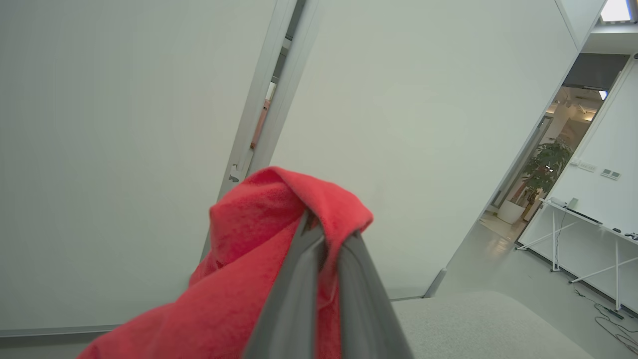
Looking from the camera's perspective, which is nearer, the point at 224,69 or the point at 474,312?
the point at 224,69

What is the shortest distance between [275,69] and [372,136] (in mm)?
288

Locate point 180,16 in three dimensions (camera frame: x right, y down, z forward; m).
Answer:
(-0.212, -0.250, 0.364)

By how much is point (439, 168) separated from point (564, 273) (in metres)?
3.555

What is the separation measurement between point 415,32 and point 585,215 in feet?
12.238

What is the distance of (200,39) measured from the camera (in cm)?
39.0

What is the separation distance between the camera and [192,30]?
0.379 metres

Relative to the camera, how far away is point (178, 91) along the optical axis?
40.8 centimetres

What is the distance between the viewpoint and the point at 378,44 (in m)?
0.519

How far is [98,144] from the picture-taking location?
389 millimetres

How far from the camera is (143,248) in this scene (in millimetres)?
491

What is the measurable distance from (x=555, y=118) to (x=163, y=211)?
503.8 centimetres

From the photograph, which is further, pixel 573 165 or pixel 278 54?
pixel 573 165

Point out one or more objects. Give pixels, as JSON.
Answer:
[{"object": "red garment", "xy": [239, 249]}]

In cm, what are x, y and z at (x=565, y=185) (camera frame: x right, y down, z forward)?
(310.1, 7.9, 293.8)

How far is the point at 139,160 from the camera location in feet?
1.395

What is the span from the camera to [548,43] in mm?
767

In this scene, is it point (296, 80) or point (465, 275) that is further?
point (465, 275)
